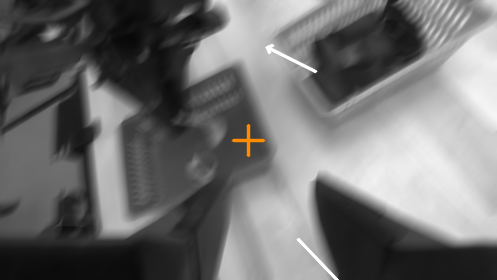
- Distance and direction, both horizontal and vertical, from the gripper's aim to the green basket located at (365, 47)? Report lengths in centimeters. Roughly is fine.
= right: 10 and up: 6
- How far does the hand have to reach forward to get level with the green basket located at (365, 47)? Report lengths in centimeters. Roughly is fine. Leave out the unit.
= 17
